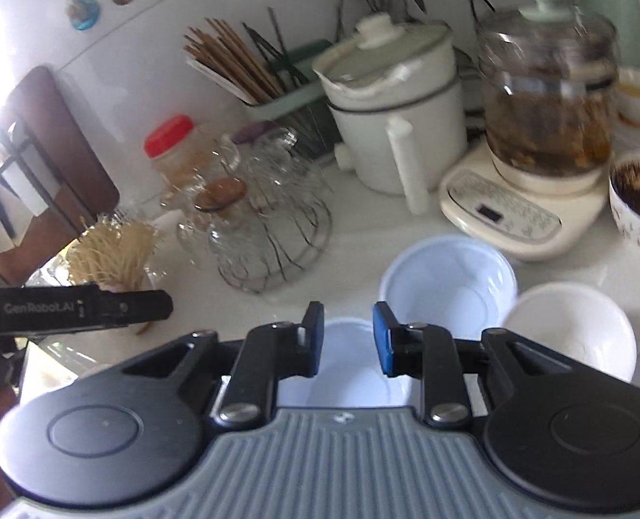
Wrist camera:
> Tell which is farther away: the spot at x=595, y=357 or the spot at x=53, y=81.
the spot at x=53, y=81
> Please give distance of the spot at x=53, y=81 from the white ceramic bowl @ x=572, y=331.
30.6 inches
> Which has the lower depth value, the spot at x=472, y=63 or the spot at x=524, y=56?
the spot at x=524, y=56
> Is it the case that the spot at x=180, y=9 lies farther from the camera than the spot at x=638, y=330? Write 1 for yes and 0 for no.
1
